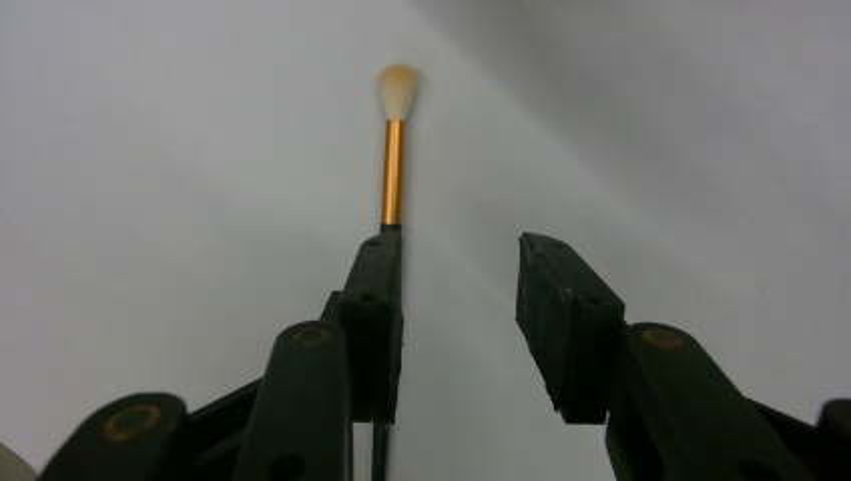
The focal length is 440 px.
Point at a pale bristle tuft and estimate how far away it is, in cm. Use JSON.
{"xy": [398, 77], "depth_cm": 14.6}
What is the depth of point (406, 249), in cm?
15.6
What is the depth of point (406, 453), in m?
0.17
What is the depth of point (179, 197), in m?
0.16
